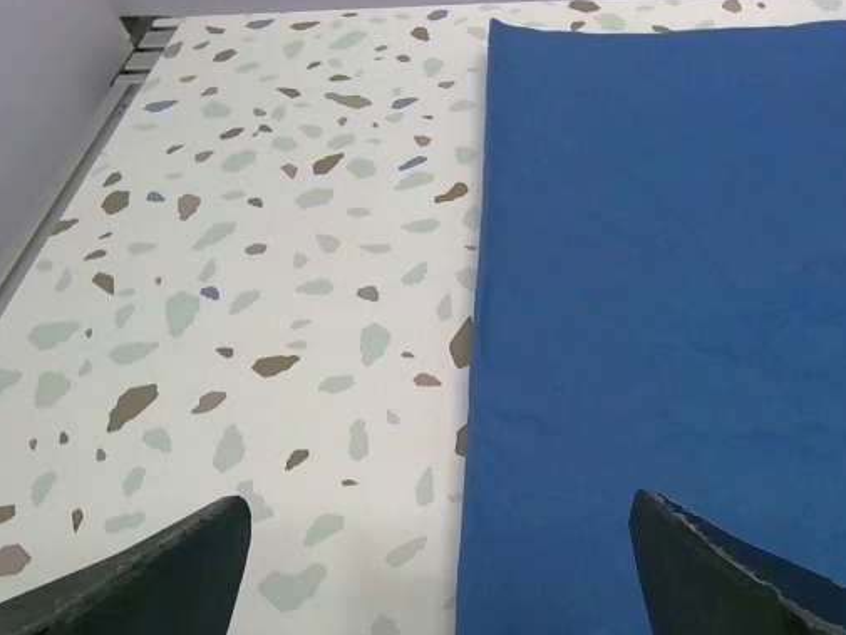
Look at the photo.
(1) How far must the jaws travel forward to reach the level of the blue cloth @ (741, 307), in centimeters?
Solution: 12.3 cm or so.
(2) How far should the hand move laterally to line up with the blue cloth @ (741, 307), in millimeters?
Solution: Around 116 mm to the right.
